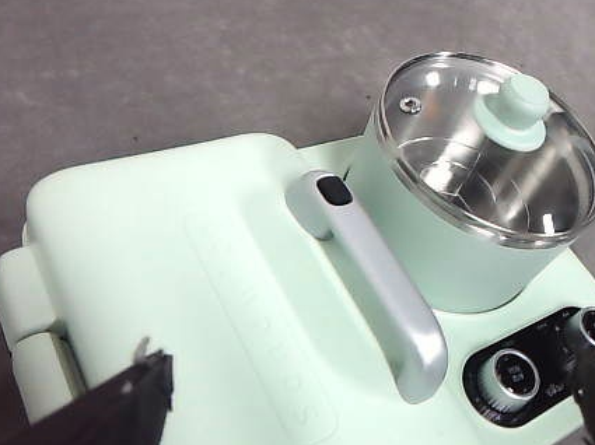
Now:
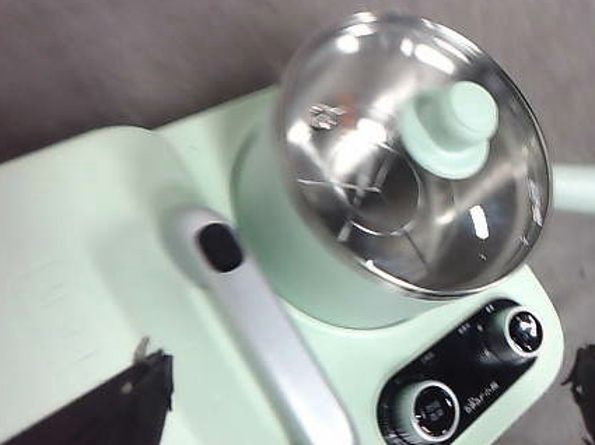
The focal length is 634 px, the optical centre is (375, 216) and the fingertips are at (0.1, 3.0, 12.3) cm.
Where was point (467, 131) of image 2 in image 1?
[526, 104]
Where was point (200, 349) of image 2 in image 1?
[317, 281]
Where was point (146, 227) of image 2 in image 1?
[277, 195]
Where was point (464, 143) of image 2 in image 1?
[524, 117]
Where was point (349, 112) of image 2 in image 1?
[433, 141]
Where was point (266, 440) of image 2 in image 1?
[368, 353]
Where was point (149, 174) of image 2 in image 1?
[279, 161]
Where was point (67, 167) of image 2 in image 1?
[221, 154]
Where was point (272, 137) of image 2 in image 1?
[372, 125]
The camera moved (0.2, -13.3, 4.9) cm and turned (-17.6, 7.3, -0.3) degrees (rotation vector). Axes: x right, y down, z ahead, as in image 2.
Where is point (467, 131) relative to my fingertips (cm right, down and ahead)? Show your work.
In image 1: (526, 104)
Lens distortion: small
Corrected for the turn = (526, 104) rotated by (17.6, -7.3, 0.3) degrees = (455, -110)
Parallax in y = -110 - 131 = -241 px
Pixels from centre = -110 - 216 = -326 px
Depth = (focal length * move down - pixels from centre * move ahead) / parallax = (634 * (-13.3) - (-326) * 4.9) / (-241) = (-8432.2 - (-1597.4)) / (-241) = -6834.8 / (-241) = 28.4 cm
Right of the camera = (x - centre x) * depth / focal length = (467 - 375) * 28.4 / 634 = 4.1 cm
Down from the camera = (y - centre y) * depth / focal length = (131 - 216) * 28.4 / 634 = -3.8 cm
From the fingertips = (right, down, depth) - fingertips = (4.1, -3.8, 28.4) - (0.1, 3.0, 12.3) = (4.0, -6.8, 16.1) cm
Between the fingers? no
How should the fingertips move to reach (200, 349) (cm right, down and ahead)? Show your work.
In image 1: (317, 281)
Lens distortion: small
Corrected for the turn = (317, 281) rotated by (17.6, -7.3, 0.3) degrees = (232, 83)
Parallax in y = 83 - 349 = -266 px
Pixels from centre = 83 - 216 = -133 px
Depth = (focal length * move down - pixels from centre * move ahead) / parallax = (634 * (-13.3) - (-133) * 4.9) / (-266) = (-8432.2 - (-651.7)) / (-266) = -7780.5 / (-266) = 29.2 cm
Right of the camera = (x - centre x) * depth / focal length = (200 - 375) * 29.2 / 634 = -8.1 cm
Down from the camera = (y - centre y) * depth / focal length = (349 - 216) * 29.2 / 634 = 6.1 cm
From the fingertips = (right, down, depth) - fingertips = (-8.1, 6.1, 29.2) - (0.1, 3.0, 12.3) = (-8.2, 3.1, 16.9) cm
Between the fingers? no
